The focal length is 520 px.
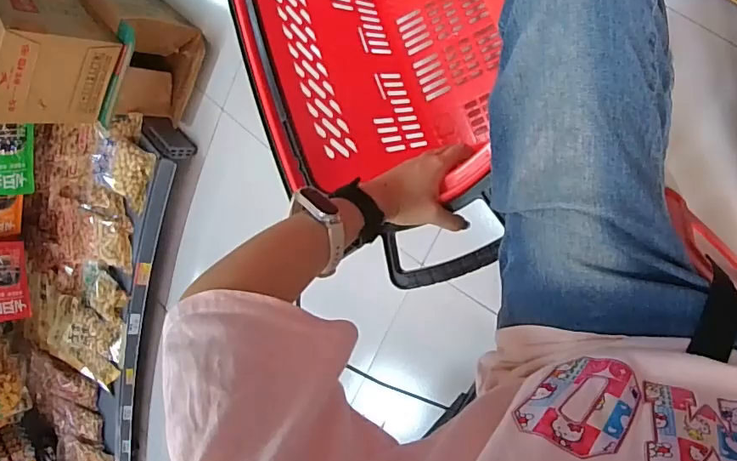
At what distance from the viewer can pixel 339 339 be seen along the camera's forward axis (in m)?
0.347

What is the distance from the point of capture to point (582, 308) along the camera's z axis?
36.7cm

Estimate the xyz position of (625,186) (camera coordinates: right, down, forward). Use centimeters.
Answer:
(18.0, -2.9, 33.5)

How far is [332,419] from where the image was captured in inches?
12.11

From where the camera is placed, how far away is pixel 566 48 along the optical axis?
1.047 feet

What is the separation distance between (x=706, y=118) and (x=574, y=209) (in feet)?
1.522

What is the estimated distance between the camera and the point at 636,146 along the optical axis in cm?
33.5

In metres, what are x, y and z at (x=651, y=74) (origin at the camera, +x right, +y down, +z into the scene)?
(0.202, -0.112, 0.325)

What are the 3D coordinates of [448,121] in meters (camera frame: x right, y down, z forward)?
(0.123, -0.169, 0.791)

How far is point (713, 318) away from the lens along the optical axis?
32.2 cm

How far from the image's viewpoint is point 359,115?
26.90 inches

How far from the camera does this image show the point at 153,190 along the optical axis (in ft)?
3.489

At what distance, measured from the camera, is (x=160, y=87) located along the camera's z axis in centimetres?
111.6
